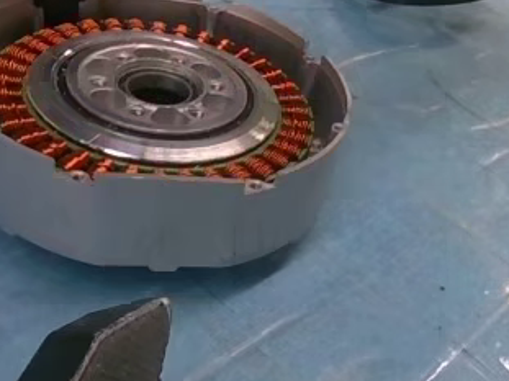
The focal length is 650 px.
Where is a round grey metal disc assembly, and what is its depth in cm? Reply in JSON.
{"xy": [135, 97], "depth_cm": 14.5}
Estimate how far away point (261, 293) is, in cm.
14.8
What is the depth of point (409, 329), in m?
0.149
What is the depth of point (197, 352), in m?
0.131
